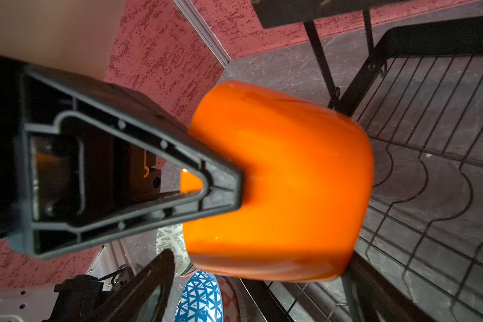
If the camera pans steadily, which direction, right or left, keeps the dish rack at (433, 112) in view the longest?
Right
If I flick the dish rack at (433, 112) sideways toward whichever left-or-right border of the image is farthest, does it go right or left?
Left
